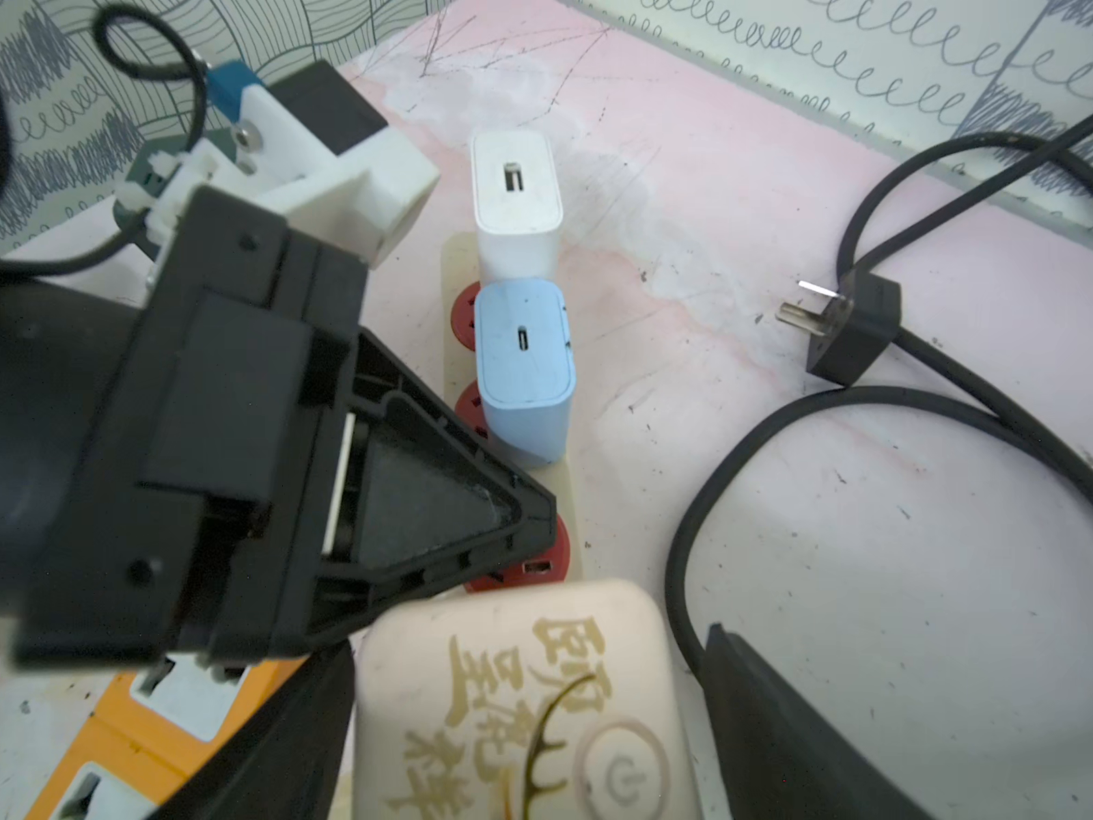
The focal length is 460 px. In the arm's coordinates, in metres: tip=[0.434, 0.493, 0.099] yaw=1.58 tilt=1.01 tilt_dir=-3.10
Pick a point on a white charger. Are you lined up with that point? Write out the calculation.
White charger: at (514, 180)
Where the gripper would land if it went straight down: (526, 663)
Error right in the image ≈ -0.005 m
Error up in the image ≈ 0.142 m
Image right, in the arm's axes = (cos(yaw), sin(yaw)) = (cos(1.58), sin(1.58)) = (-0.009, 1.000)
Image up, in the arm's axes = (-sin(yaw), cos(yaw)) = (-1.000, -0.009)
Move = error right * image right + error up * image up = -0.005 * (-0.009, 1.000) + 0.142 * (-1.000, -0.009) = (-0.142, -0.006) m
New position = tip + move = (0.434, 0.493) + (-0.142, -0.006) = (0.292, 0.487) m
Distance to move = sqrt((-0.142)^2 + (-0.006)^2) = 0.142 m
Lined up (within 0.02 m)? 0.142 >= 0.02, so no
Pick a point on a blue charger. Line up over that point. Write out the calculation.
Blue charger: at (524, 339)
Where the gripper would land if it went straight down: (526, 663)
Error right in the image ≈ -0.002 m
Error up in the image ≈ 0.091 m
Image right, in the arm's axes = (cos(yaw), sin(yaw)) = (cos(1.58), sin(1.58)) = (-0.009, 1.000)
Image up, in the arm's axes = (-sin(yaw), cos(yaw)) = (-1.000, -0.009)
Move = error right * image right + error up * image up = -0.002 * (-0.009, 1.000) + 0.091 * (-1.000, -0.009) = (-0.091, -0.003) m
New position = tip + move = (0.434, 0.493) + (-0.091, -0.003) = (0.343, 0.490) m
Distance to move = sqrt((-0.091)^2 + (-0.003)^2) = 0.091 m
Lined up already (within 0.02 m)? 0.091 >= 0.02, so no
